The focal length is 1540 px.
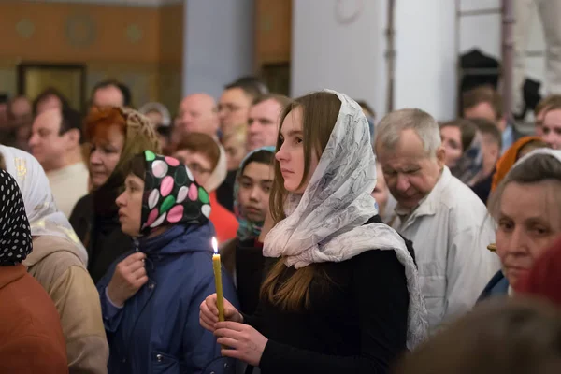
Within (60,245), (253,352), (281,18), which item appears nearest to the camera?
(253,352)

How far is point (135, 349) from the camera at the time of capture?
17.3 feet

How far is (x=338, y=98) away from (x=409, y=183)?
1.73 meters

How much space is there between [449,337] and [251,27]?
20.5 m

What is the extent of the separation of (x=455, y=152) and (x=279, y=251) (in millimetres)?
4591

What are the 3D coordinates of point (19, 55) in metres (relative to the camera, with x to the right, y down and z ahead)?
(-4.22, -2.12, 24.91)

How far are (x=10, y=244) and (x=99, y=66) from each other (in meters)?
21.4

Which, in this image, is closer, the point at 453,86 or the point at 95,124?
the point at 95,124

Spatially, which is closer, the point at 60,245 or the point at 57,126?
the point at 60,245

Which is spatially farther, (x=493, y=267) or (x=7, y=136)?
(x=7, y=136)

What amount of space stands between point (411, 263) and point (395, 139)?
189 centimetres

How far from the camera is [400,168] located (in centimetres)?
589

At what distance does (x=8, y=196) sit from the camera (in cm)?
426

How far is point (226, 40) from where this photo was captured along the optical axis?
2202cm

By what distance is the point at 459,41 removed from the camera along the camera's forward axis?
45.9 ft

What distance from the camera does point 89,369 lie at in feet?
16.0

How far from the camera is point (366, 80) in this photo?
13.7 m

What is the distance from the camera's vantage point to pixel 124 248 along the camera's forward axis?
6.58 m

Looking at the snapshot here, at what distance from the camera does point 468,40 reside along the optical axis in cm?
1418

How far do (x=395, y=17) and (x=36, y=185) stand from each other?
8.48 m

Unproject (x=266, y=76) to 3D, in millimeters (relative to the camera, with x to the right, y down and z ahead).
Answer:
(-182, -1488, 20708)

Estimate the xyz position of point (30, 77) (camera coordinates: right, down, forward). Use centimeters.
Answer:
(-408, -179, 2518)

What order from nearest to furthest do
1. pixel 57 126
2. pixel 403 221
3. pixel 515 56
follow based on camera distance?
1. pixel 403 221
2. pixel 57 126
3. pixel 515 56
